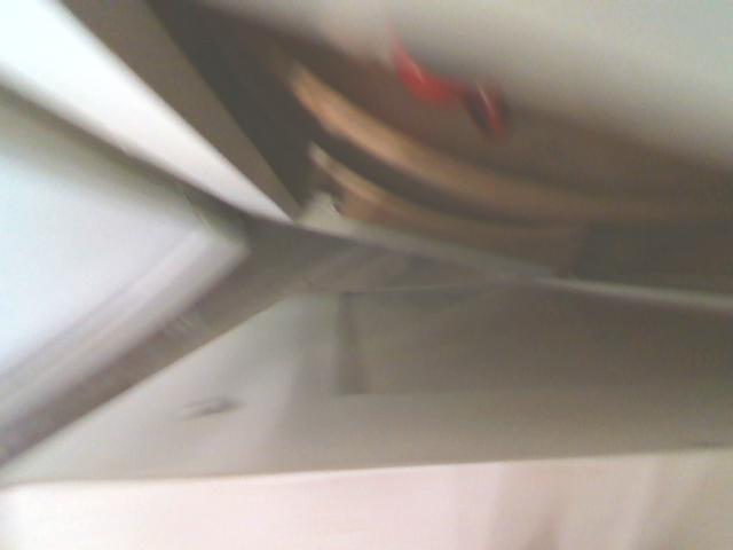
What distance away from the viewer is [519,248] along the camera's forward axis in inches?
34.19

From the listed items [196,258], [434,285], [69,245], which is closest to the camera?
[69,245]

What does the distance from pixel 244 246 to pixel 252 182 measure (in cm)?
37.8

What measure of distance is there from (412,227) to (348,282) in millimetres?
124

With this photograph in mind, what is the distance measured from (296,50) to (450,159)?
14.0 cm

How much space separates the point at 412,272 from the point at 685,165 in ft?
1.58

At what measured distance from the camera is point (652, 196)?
0.50 m

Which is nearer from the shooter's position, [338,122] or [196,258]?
[338,122]

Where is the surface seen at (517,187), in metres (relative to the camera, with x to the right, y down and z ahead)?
(0.106, -0.058, 0.496)

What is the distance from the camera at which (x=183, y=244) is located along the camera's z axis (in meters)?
0.62

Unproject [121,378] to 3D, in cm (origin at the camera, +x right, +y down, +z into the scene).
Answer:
(-32.7, 14.7, 93.0)

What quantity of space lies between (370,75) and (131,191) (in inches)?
7.29

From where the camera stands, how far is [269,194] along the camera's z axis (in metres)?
0.56

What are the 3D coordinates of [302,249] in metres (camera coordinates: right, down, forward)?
(-0.087, -0.026, 0.930)

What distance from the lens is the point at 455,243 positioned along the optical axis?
88.7 centimetres

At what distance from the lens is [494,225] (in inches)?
32.69

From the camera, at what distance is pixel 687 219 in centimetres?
51.2

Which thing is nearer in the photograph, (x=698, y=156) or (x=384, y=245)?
(x=698, y=156)

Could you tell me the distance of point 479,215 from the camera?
819mm

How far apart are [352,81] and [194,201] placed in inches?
8.14

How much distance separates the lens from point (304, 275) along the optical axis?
932 millimetres

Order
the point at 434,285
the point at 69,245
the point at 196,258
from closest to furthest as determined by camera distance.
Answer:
the point at 69,245, the point at 196,258, the point at 434,285

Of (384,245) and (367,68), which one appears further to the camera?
(384,245)
